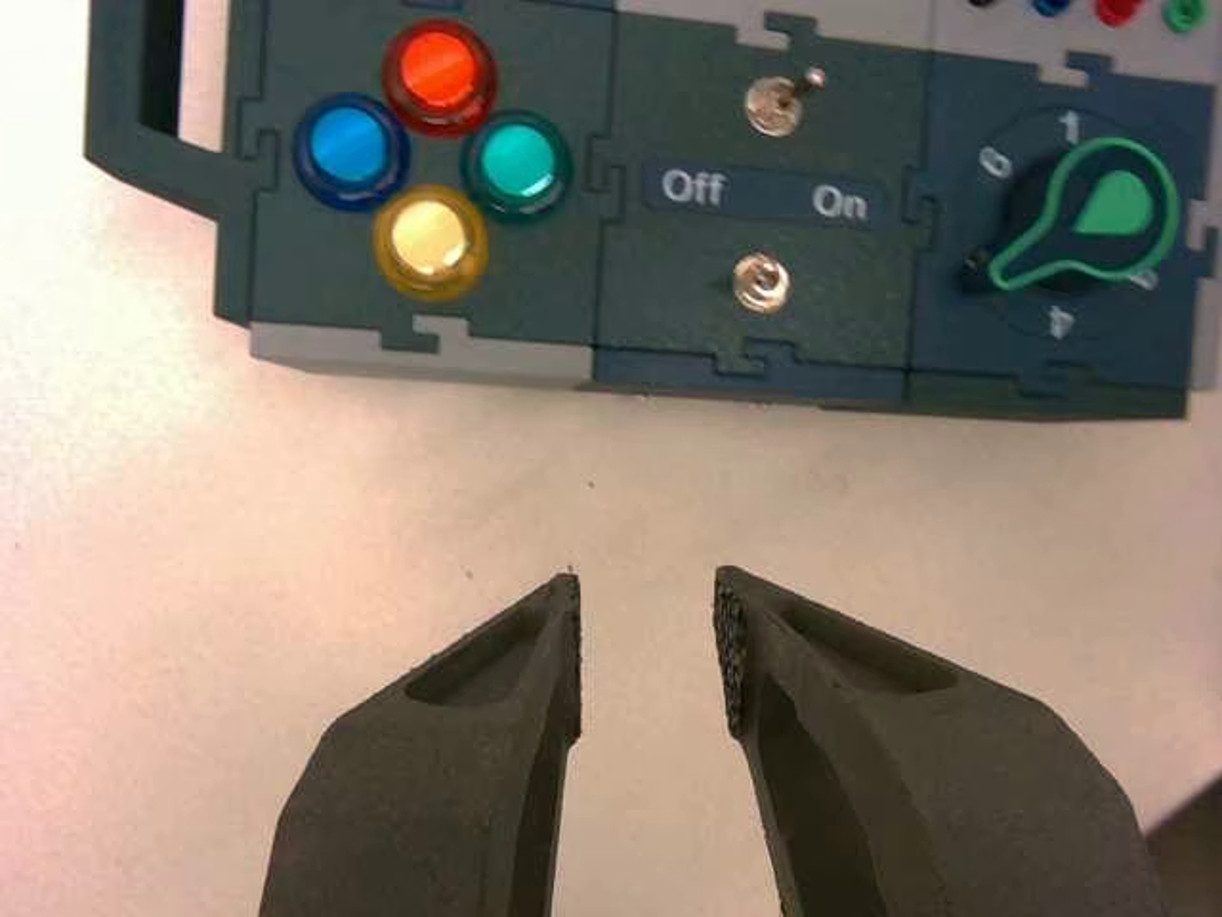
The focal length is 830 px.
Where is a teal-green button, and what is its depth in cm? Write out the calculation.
Location: (516, 163)
Opposite edges: (478, 200), (560, 134)
Size in the image = sqrt((560 - 478)**2 + (200 - 134)**2) = 105 px
True size ~ 3.0 cm
Depth = focal length * true size / size in the image = 830 * 3.0 / 105 = 23.7 cm
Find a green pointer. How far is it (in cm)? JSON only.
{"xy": [1085, 214], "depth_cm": 24.2}
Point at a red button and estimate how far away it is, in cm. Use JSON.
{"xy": [438, 75], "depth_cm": 23.1}
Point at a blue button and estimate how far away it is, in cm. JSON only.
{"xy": [354, 148], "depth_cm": 23.0}
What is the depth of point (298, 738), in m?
0.329
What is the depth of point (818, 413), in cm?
34.7
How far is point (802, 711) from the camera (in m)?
0.099
